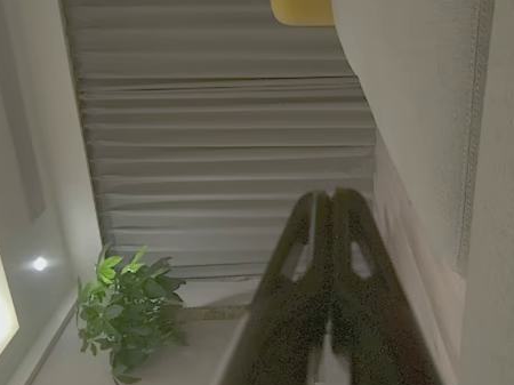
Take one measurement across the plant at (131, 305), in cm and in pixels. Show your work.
Real span ≈ 66.4 cm
Opposite edges: (81, 346), (170, 275)
Span in the image = √((170 - 81)² + (346 - 275)²) = 114 px
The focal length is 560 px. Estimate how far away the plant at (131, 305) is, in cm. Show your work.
Depth = focal length × real span / span in the image = 560 × 66.4 / 114 = 326.2 cm
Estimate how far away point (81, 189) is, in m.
4.058
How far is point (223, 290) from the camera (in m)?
3.997
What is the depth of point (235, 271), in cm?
432.9
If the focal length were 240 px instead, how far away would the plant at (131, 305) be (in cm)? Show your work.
Depth = focal length × real span / span in the image = 240 × 66.4 / 114 = 139.8 cm
